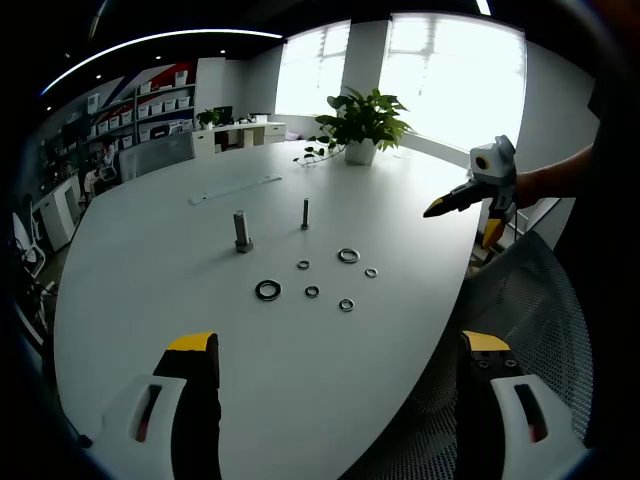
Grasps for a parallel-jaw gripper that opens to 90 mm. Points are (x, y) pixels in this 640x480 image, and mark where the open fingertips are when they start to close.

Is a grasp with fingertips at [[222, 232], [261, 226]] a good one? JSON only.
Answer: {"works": true}

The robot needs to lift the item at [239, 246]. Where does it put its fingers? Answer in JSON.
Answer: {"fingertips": [[229, 233], [253, 228]]}

